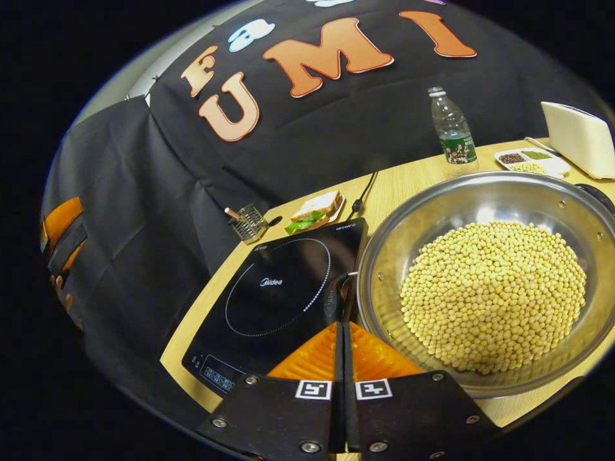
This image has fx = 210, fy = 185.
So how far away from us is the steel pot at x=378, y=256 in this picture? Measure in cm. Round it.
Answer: 20 centimetres
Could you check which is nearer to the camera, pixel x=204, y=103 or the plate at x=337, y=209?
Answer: the plate at x=337, y=209
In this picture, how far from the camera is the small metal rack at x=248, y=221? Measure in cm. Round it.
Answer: 59 centimetres
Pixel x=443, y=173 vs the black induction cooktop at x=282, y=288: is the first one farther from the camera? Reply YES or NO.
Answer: YES
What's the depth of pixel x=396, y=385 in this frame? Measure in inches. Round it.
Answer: 2 inches
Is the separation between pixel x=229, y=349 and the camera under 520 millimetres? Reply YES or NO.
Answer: YES
